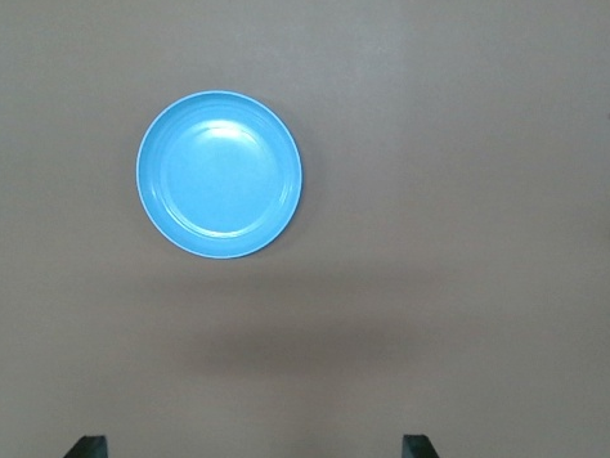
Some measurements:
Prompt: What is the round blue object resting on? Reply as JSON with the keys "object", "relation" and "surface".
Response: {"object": "blue plate", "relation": "on", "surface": "plain greyish-brown surface"}

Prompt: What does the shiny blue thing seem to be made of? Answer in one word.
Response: Plastic

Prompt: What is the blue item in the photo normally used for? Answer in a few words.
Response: Serving or eating food

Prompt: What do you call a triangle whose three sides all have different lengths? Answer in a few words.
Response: A scalene triangle

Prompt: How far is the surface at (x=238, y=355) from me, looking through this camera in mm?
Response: 657 mm

